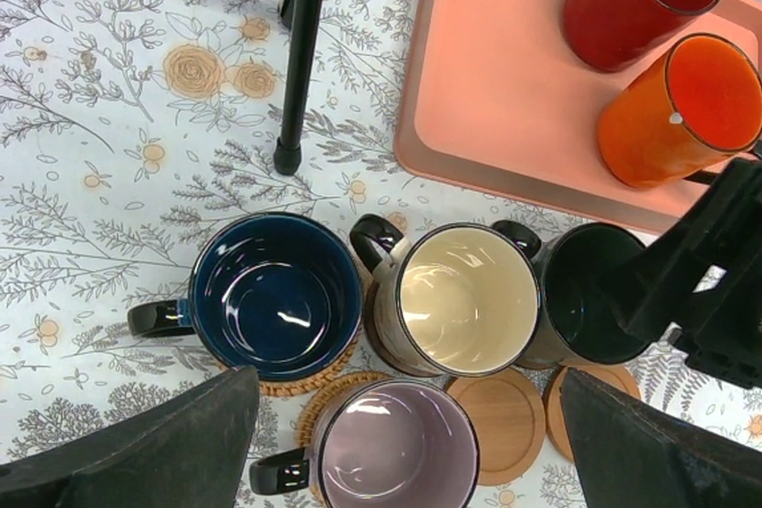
1. Suppose you stand behind the camera facing the same way. Which shoulder, left or right, is the orange cup farther from?
[A] left
[B] right
[A] left
2. Would a gripper entering from the left border of the photo reach the orange cup sooner than one entering from the right border?
[A] no
[B] yes
[A] no
